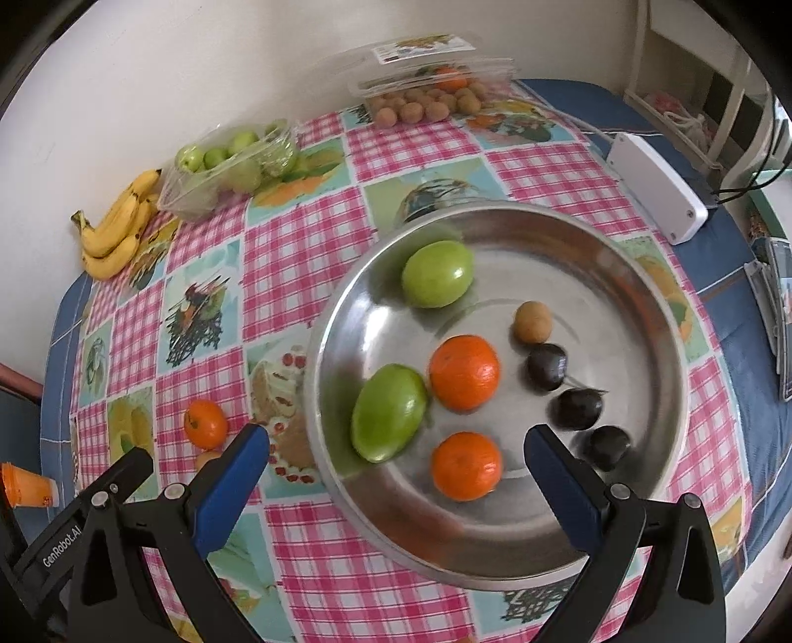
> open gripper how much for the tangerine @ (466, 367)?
3.9 centimetres.
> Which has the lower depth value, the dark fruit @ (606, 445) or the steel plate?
The dark fruit.
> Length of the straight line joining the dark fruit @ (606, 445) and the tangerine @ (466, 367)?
9.7 centimetres.
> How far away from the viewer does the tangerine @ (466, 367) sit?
15.3 centimetres.
